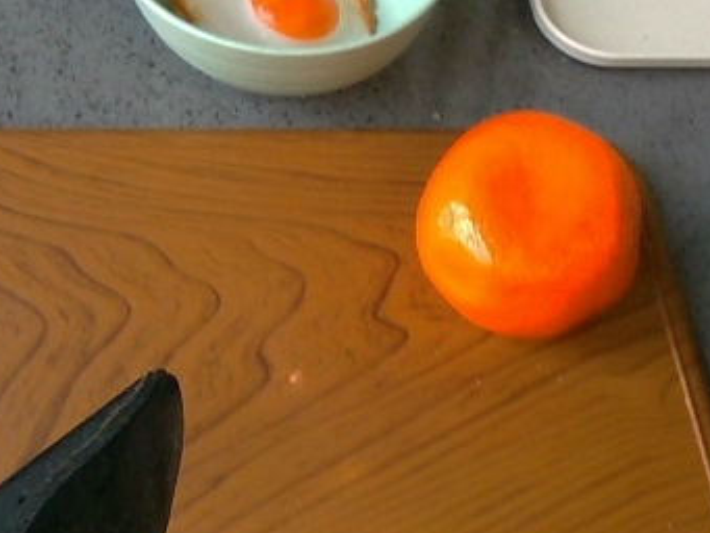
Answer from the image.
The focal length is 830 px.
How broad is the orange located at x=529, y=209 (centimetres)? The orange located at x=529, y=209: about 7.0 centimetres.
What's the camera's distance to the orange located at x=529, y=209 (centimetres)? 25.1 centimetres from the camera.
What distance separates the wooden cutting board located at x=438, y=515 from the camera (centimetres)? Its depth is about 25.4 centimetres.
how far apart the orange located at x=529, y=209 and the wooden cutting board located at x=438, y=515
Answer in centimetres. I'd say 9.8 centimetres.
